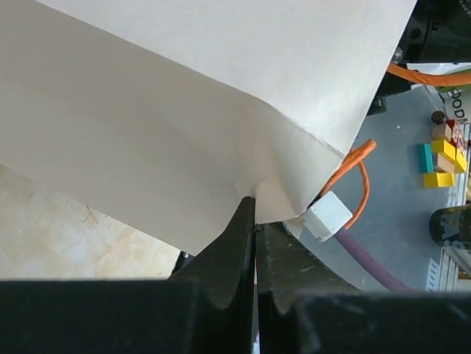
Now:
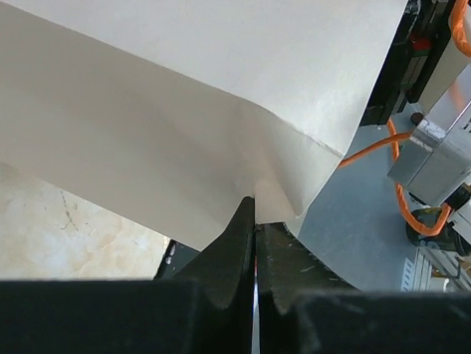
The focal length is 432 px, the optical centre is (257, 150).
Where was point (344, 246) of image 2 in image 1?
[364, 245]
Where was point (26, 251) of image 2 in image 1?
[48, 242]
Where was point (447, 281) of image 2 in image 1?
out of view
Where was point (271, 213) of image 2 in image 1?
on the gripper
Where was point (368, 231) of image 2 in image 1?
[390, 231]
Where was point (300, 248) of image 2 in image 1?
on the gripper
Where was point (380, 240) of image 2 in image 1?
[403, 240]
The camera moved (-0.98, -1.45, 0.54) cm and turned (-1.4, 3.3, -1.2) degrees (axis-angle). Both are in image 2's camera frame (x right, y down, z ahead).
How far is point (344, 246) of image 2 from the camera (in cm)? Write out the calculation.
Same point in image 1: (364, 245)
Lens distortion: small
Without the rotation = (364, 245) rotated by (1.4, -3.3, 1.2) degrees = (336, 235)
Parallax in y = 235 - 246 = -11 px
Pixels from centre = 235 - 150 = 85 px
Depth = (focal length * move down - pixels from centre * move ahead) / parallax = (432 * (-1.45) - 85 * 0.54) / (-11) = (-626.4 - 45.9) / (-11) = -672.3 / (-11) = 61.1 cm
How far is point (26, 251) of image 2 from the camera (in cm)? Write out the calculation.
Same point in image 1: (48, 242)
Lens distortion: small
Without the rotation = (48, 242) rotated by (1.4, -3.3, 1.2) degrees = (16, 229)
Parallax in y = 229 - 251 = -22 px
Pixels from centre = 229 - 150 = 79 px
Depth = (focal length * move down - pixels from centre * move ahead) / parallax = (432 * (-1.45) - 79 * 0.54) / (-22) = (-626.4 - 42.66) / (-22) = -669.06 / (-22) = 30.4 cm
